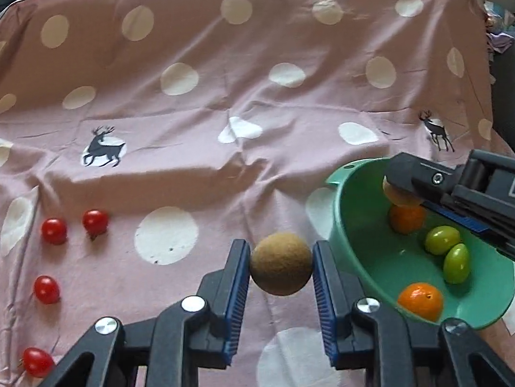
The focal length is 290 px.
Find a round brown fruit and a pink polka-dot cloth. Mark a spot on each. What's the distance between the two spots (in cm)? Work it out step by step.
Round brown fruit: pixel (280, 264), depth ≈ 10.9 cm
Pink polka-dot cloth: pixel (211, 112), depth ≈ 43.7 cm
Offset across the image ≈ 17.3 cm
Depth offset = 43.7 − 10.9 = 32.8 cm
Total distance = √(offset across the image² + depth offset²) = √(17.3² + 32.8²) = 37.1 cm
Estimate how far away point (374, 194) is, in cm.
31.4
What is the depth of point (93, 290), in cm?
21.2
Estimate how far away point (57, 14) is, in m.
0.382
